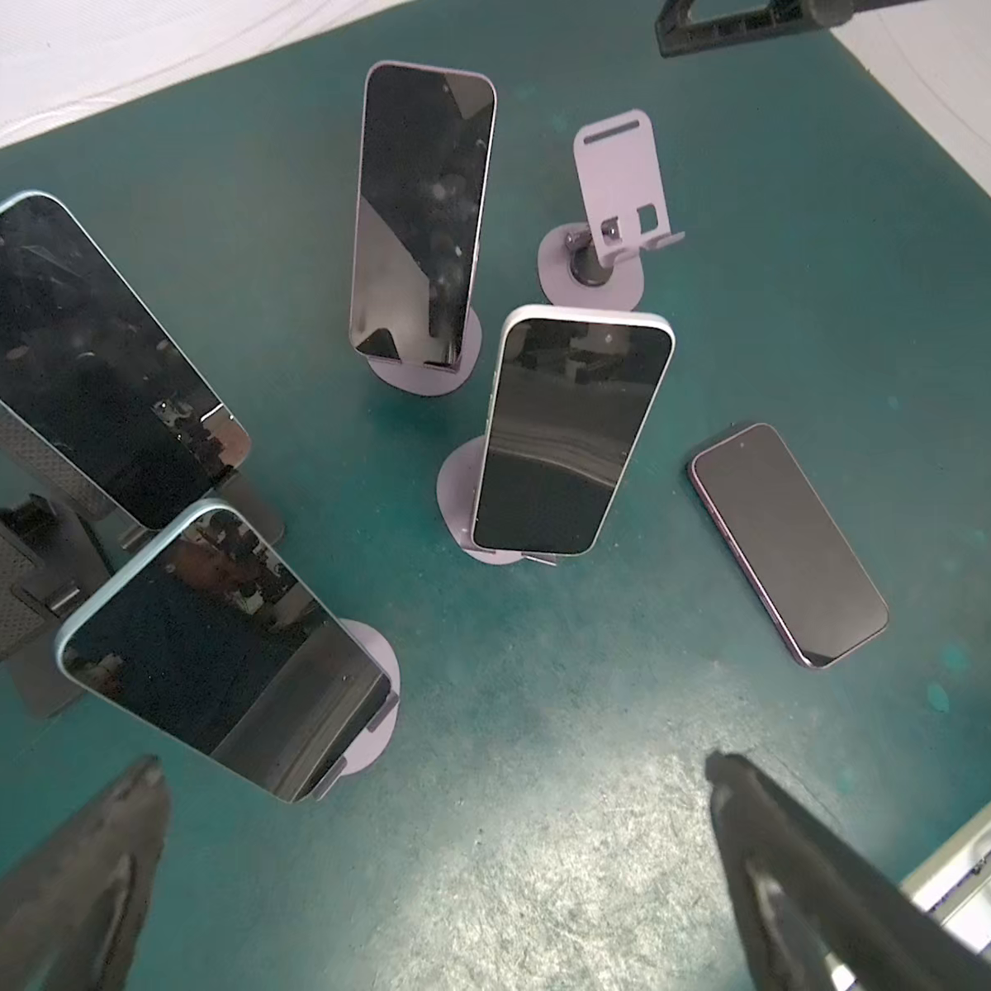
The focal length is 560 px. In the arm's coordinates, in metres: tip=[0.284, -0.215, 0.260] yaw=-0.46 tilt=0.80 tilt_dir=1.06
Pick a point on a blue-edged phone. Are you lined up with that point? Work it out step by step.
Blue-edged phone: at (220, 653)
Where the gripper would land if lowered vertically: (409, 714)
Offset right in the image ~ -0.074 m
Offset up in the image ~ 0.028 m
Image right, in the arm's axes = (cos(yaw), sin(yaw)) = (cos(-0.46), sin(-0.46)) = (0.896, -0.444)
Image up, in the arm's axes = (-sin(yaw), cos(yaw)) = (0.444, 0.896)
Move = offset right * image right + offset up * image up = -0.074 * (0.896, -0.444) + 0.028 * (0.444, 0.896) = (-0.054, 0.058) m
New position = tip + move = (0.284, -0.215) + (-0.054, 0.058) = (0.230, -0.157) m
Length of the move = sqrt((-0.054)**2 + 0.058**2) = 0.079 m
Lined up (within 0.02 m)? 0.079 >= 0.02, so no
